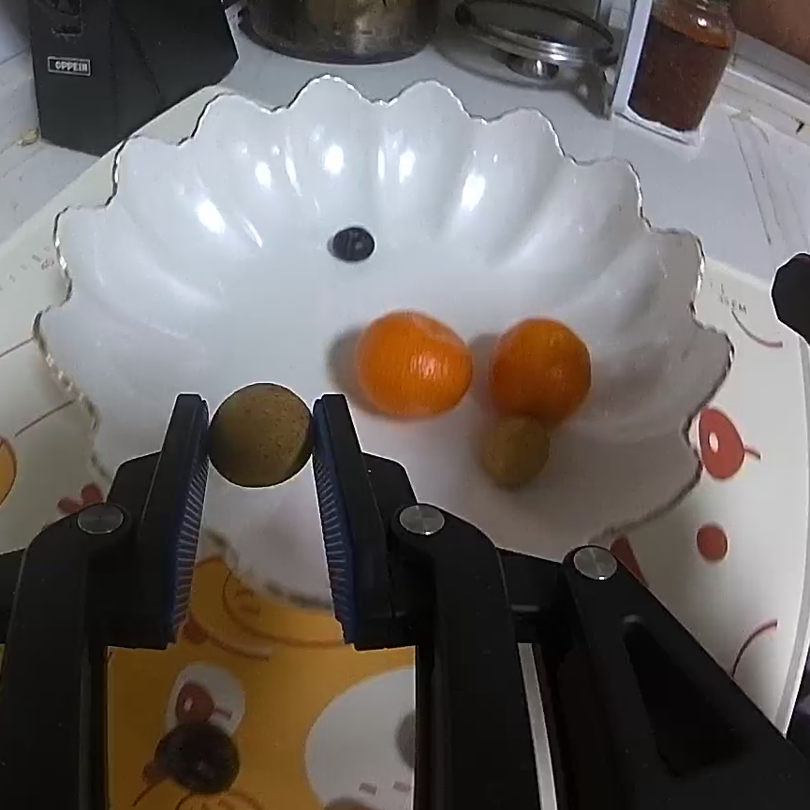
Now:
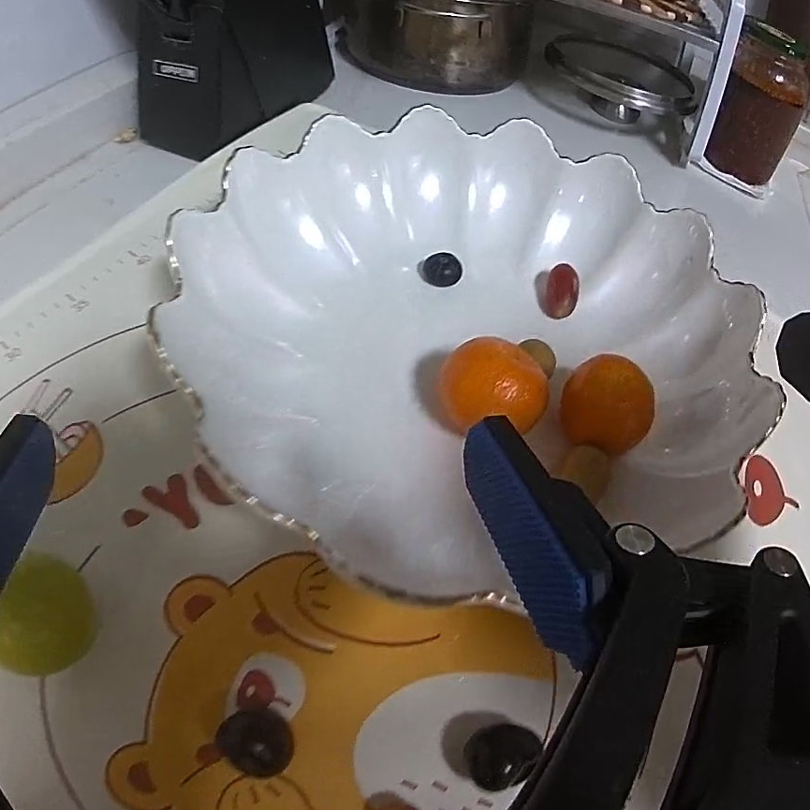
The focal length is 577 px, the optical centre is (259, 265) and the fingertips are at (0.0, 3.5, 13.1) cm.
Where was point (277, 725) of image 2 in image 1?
[218, 739]
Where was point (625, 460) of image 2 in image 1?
[563, 428]
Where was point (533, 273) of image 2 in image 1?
[450, 239]
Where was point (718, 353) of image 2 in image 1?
[655, 306]
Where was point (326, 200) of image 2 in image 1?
[225, 183]
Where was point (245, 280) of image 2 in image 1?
[142, 274]
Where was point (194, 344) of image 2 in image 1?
[85, 347]
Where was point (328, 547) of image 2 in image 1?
[235, 553]
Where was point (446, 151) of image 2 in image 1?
[348, 120]
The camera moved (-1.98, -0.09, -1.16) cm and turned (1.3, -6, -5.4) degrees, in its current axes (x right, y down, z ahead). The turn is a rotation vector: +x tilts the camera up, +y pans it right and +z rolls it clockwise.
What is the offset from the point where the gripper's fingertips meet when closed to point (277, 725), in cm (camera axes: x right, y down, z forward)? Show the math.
Same point in image 1: (218, 739)
Lens distortion: too large to triangulate
Estimated depth: about 14.4 cm
Right of the camera: about 0.6 cm
Down from the camera: about 15.0 cm
From the fingertips = (right, down, depth) - fingertips = (0.6, 15.0, 14.4) - (0.0, 3.5, 13.1) = (0.6, 11.5, 1.3) cm
Between the fingers? no
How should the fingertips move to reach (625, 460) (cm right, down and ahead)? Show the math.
Same point in image 1: (563, 428)
Lens distortion: too large to triangulate
Estimated depth: about 21.0 cm
Right of the camera: about 16.4 cm
Down from the camera: about 8.7 cm
From the fingertips = (right, down, depth) - fingertips = (16.4, 8.7, 21.0) - (0.0, 3.5, 13.1) = (16.4, 5.2, 7.9) cm
Between the fingers? no
